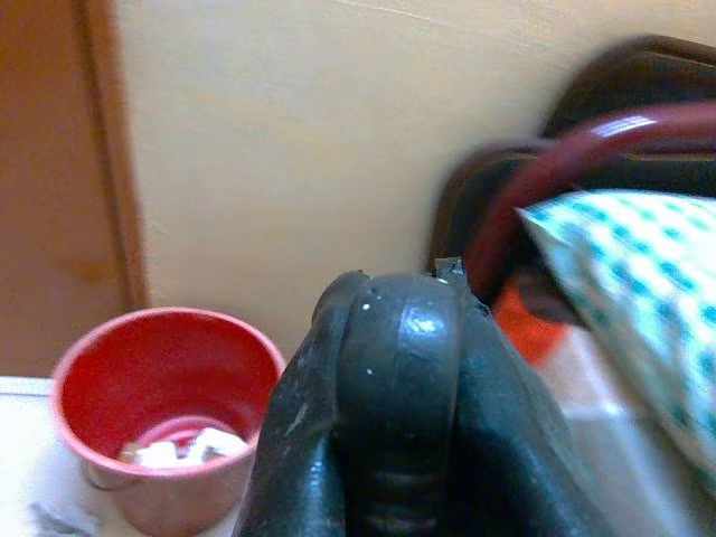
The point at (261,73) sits 52.5 centimetres from the camera.
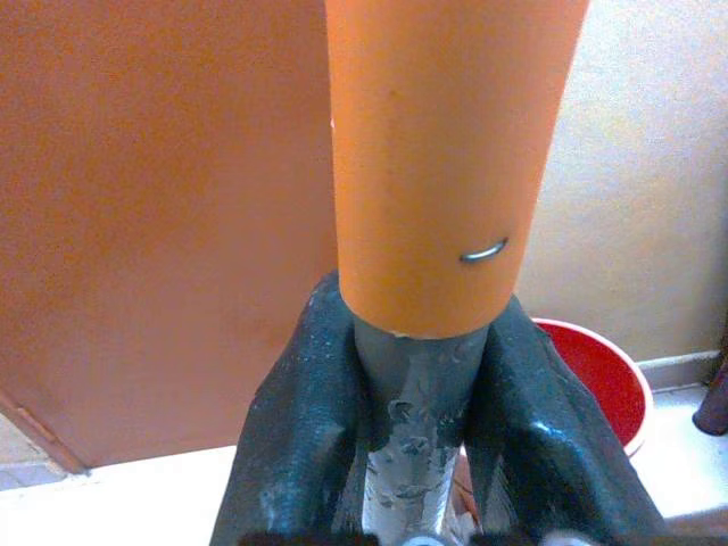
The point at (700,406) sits 85.0 centimetres from the camera.
